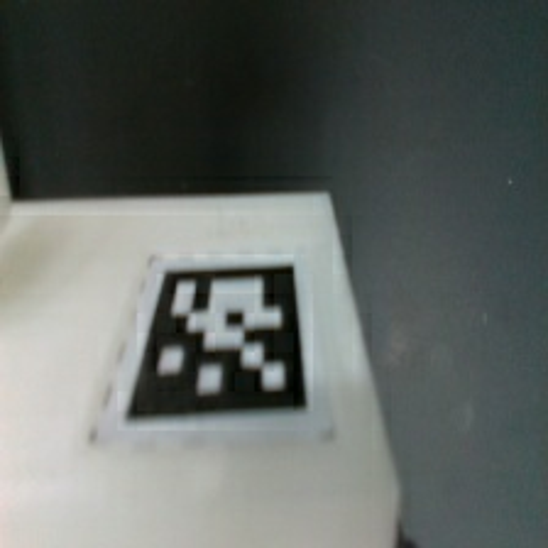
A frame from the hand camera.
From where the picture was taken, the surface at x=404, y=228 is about 12.5cm away.
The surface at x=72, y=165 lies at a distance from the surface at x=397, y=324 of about 11.1cm.
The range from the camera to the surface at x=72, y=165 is 12.2cm.
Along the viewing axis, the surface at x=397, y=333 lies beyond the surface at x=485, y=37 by 2.7cm.
